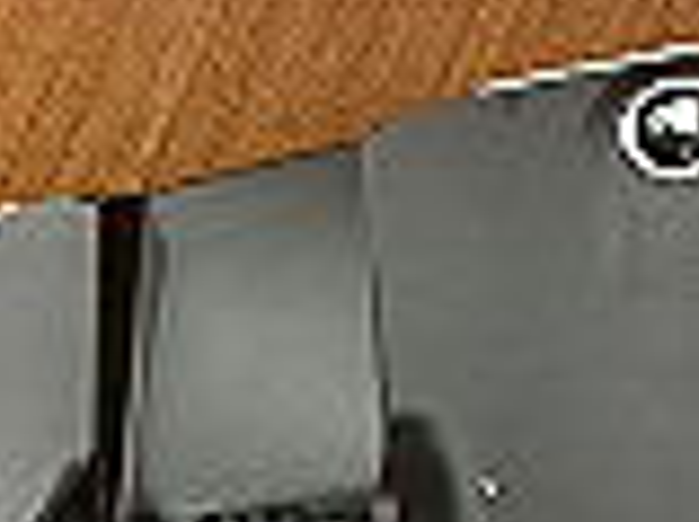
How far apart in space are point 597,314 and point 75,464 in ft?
1.060

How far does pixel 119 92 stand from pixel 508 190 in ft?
1.867

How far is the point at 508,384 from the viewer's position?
16.32 inches

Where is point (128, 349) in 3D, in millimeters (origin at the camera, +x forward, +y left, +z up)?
(528, 146, -59)

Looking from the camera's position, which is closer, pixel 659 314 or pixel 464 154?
pixel 659 314

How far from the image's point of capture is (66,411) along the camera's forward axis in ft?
1.662

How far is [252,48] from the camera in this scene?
83.8 centimetres

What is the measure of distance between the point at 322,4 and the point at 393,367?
50.1 cm

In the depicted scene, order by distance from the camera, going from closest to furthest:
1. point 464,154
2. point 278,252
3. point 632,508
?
point 632,508, point 464,154, point 278,252

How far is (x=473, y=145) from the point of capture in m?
0.462

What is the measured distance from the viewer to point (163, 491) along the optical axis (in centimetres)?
49.8

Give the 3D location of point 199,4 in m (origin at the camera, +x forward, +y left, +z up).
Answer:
(0.870, 0.160, 0.273)

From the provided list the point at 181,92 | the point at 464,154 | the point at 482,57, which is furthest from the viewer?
the point at 181,92

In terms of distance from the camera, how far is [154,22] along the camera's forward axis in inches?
34.82

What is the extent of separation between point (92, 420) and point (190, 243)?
133 mm

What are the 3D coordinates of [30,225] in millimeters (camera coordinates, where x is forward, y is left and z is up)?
(565, 223, 24)

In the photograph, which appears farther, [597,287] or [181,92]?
[181,92]

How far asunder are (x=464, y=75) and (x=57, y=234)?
1.314 feet

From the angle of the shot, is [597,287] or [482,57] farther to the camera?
[482,57]

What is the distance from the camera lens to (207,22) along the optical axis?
862 millimetres

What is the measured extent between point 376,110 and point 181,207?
0.283 m

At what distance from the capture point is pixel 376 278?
459mm

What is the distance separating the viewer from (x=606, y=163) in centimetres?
43.0
